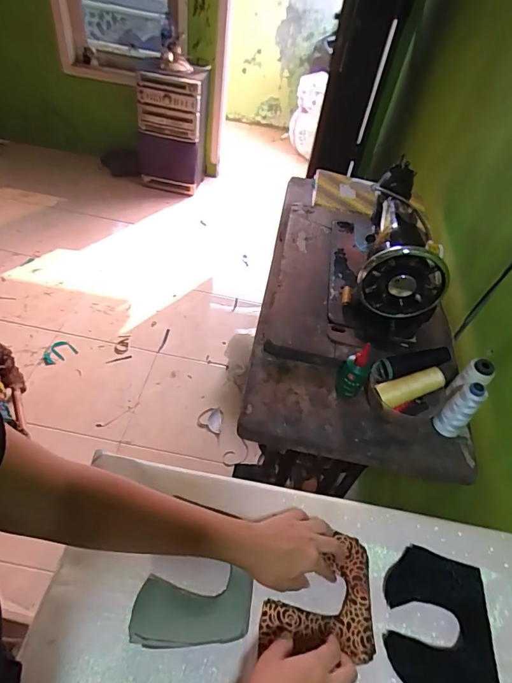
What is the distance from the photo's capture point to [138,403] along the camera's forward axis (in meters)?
1.554

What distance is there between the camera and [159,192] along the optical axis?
2559 millimetres

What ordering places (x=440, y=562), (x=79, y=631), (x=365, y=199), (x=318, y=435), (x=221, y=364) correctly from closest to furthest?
(x=79, y=631), (x=440, y=562), (x=318, y=435), (x=365, y=199), (x=221, y=364)

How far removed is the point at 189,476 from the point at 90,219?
2169 mm

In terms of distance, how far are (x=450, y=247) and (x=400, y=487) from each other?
0.594 meters

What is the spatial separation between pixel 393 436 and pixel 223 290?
1.492 m

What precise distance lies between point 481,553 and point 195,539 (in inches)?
15.73

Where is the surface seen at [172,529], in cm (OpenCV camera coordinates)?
(-8.3, 18.8, 42.7)

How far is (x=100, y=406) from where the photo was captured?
61.00 inches

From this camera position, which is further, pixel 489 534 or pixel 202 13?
pixel 202 13

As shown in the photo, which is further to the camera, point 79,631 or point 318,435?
point 318,435

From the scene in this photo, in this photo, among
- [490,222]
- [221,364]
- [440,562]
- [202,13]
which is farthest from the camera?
[202,13]

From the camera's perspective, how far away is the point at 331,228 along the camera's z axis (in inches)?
42.40

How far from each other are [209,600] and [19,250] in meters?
2.075

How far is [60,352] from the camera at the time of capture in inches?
65.89

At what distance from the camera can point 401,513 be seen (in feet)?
1.987

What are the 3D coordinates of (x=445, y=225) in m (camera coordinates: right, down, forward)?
(0.497, -0.303, 1.123)

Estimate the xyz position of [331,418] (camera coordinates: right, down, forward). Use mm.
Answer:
(126, 129, 712)

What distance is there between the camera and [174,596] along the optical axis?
1.651ft

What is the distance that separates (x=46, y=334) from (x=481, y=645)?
169.5 cm

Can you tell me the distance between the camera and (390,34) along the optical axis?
2290 millimetres

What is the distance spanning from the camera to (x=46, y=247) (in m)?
2.145
